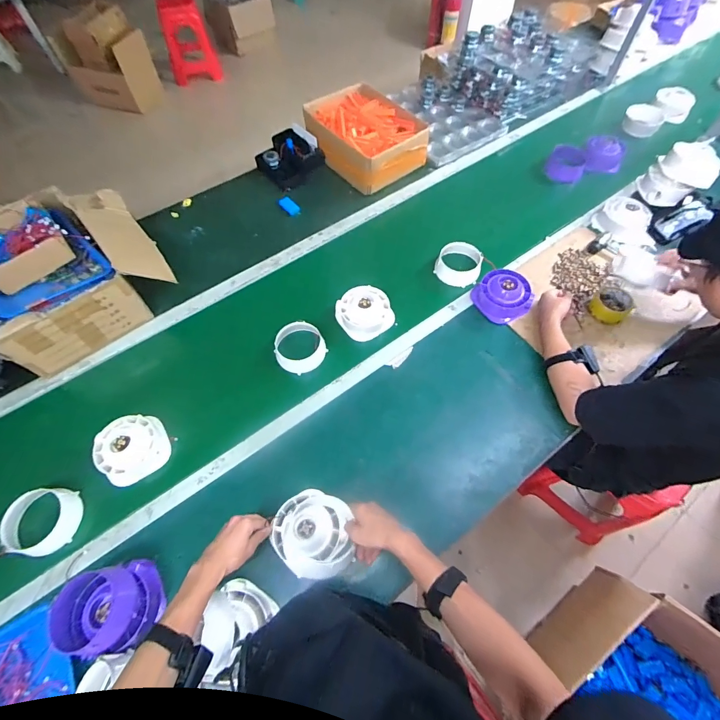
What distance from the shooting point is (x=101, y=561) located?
0.731 metres

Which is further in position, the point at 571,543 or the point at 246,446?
the point at 571,543

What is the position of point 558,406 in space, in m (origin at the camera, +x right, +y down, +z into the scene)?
(0.447, 0.104, 0.831)

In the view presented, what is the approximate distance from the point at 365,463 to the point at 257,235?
0.851 m

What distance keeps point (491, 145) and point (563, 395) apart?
97.3 cm

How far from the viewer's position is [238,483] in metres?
0.813

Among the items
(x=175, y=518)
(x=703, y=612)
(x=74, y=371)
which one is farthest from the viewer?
(x=703, y=612)

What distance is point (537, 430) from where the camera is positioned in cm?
81.6

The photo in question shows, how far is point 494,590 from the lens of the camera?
1.362m

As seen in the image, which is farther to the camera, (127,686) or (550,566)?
(550,566)

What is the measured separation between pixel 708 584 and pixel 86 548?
183.7cm

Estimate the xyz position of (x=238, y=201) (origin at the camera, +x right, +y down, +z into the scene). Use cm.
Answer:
(-40.8, -53.1, 123.4)

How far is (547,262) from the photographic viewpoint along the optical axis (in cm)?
104.2

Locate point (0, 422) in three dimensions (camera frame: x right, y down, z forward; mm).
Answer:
(-888, 155, 909)

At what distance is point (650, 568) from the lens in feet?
4.278

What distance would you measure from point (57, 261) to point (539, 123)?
1590 mm

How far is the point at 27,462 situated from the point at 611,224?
5.802ft

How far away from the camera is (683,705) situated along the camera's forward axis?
0.983 meters

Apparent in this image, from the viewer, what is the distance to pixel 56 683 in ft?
2.055

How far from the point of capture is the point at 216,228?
48.03 inches

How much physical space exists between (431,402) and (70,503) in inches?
32.21

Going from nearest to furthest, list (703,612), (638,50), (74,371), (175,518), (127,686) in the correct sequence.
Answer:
(127,686)
(175,518)
(74,371)
(703,612)
(638,50)

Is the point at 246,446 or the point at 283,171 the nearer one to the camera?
the point at 246,446
